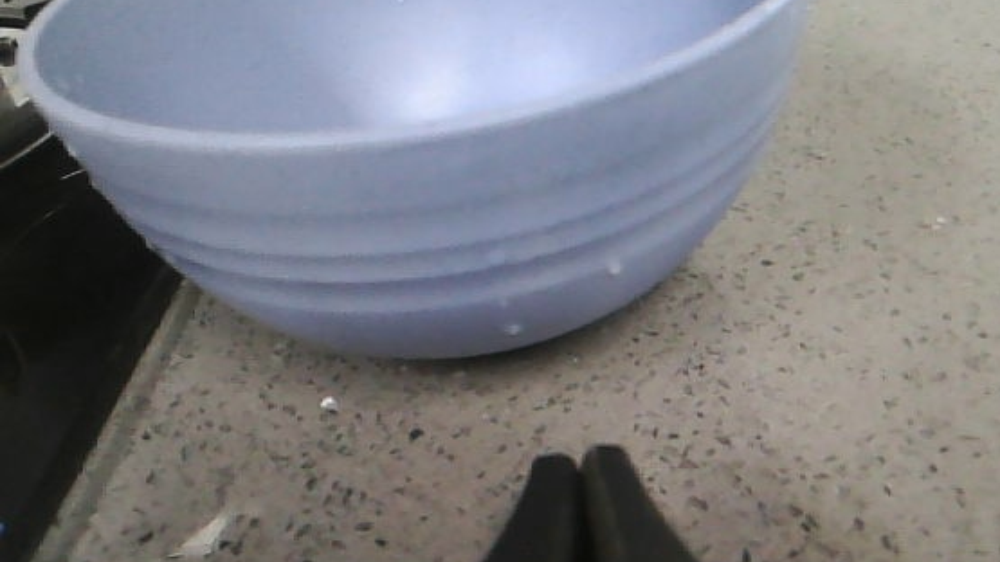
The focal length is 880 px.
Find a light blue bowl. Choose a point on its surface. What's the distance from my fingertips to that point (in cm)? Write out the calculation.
Where the fingertips would meet: at (588, 516), depth: about 11.7 cm
Light blue bowl: at (453, 134), depth: about 11.6 cm
Ahead = object depth - fingertip depth = 11.6 - 11.7 = -0.1 cm
Right of the fingertips: about -1.8 cm
Down from the fingertips: about -5.1 cm
Total distance = sqrt(ahead^2 + right^2 + down^2) = sqrt((-0.1)^2 + (-1.8)^2 + (-5.1)^2) = 5.4 cm
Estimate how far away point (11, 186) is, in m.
0.266
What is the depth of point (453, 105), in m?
0.257
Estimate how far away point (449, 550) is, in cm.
15.3
